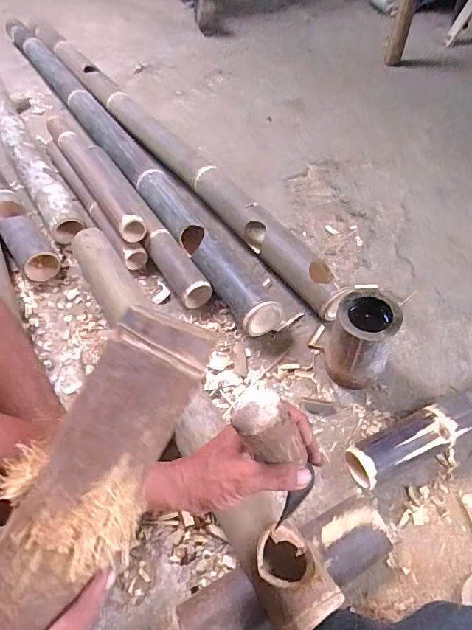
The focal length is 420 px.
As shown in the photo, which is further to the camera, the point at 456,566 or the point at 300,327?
the point at 300,327

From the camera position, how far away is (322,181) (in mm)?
1078

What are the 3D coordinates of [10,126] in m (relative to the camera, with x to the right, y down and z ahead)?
(-0.612, -0.512, 1.130)

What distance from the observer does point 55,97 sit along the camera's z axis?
131.7 centimetres

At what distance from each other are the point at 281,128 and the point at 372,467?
1.102 meters

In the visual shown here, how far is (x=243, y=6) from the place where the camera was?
1536 mm

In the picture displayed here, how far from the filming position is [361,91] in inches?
54.75

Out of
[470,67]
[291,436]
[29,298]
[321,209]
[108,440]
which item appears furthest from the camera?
[470,67]

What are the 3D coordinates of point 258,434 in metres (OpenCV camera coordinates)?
(0.018, 0.097, 0.338)

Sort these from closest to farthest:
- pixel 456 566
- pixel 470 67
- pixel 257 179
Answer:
pixel 456 566, pixel 257 179, pixel 470 67

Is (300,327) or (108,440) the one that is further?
(300,327)

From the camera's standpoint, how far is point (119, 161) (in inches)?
42.80

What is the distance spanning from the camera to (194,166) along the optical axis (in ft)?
3.340

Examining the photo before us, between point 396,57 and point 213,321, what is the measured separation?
1.272 m

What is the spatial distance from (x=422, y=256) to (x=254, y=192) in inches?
17.92

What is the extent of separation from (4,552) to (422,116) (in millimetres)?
1702

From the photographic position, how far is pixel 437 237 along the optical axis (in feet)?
3.062

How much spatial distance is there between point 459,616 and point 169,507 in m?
0.349

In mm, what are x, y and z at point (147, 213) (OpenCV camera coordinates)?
(-202, -230, 943)

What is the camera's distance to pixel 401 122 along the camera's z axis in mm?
1445

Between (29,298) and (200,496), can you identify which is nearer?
(200,496)

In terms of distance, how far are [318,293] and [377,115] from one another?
966mm

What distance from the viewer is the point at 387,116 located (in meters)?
1.426
